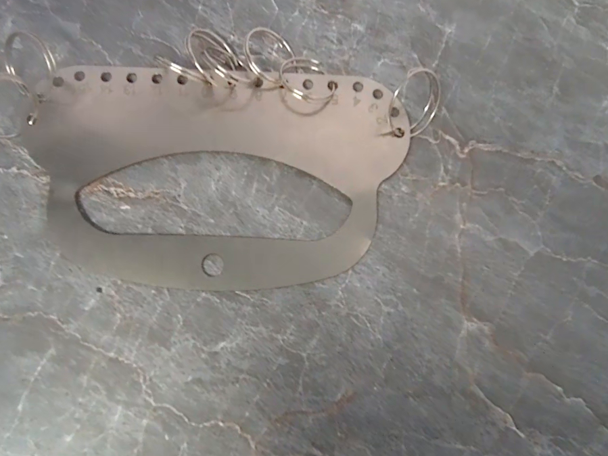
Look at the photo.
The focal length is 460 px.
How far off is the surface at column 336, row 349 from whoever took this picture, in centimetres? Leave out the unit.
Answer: 16.3
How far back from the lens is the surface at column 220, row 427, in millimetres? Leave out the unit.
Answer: 151
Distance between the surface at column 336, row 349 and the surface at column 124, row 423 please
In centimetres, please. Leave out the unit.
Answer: 7.8
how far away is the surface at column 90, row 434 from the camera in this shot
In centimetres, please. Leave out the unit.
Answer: 14.6
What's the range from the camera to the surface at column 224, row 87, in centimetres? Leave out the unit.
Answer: 19.0
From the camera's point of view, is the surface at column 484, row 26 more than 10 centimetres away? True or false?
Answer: true
